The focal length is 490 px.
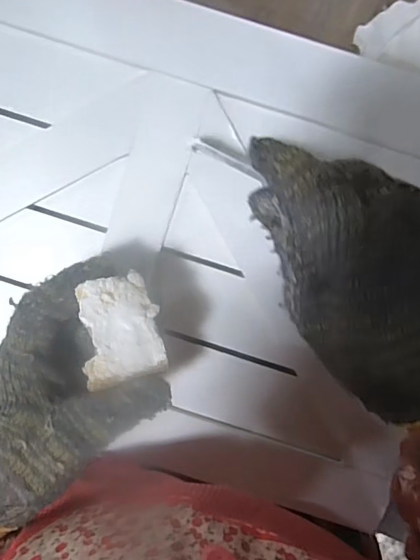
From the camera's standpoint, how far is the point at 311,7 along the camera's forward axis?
313 millimetres

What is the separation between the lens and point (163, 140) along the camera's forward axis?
0.979ft

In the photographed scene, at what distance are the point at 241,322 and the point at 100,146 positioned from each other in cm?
13.9

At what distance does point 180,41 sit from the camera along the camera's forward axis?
0.295m

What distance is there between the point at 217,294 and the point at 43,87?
164 mm

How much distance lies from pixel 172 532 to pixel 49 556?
60 millimetres

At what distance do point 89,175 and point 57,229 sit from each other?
0.166 feet

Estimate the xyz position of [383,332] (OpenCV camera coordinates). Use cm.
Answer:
(6.5, 2.2, 20.4)

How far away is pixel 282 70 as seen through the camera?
301 mm

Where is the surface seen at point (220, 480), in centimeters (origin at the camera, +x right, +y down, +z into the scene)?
(0.4, 13.5, 32.1)

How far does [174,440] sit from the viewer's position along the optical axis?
12.40 inches

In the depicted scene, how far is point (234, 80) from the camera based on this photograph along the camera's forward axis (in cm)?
30.0

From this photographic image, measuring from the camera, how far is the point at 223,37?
0.974 feet

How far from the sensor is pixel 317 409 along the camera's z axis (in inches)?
12.94

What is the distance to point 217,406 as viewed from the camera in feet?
1.067

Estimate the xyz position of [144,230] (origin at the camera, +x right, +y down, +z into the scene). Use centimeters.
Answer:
(-4.4, -2.9, 30.3)

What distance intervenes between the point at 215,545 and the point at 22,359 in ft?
0.418
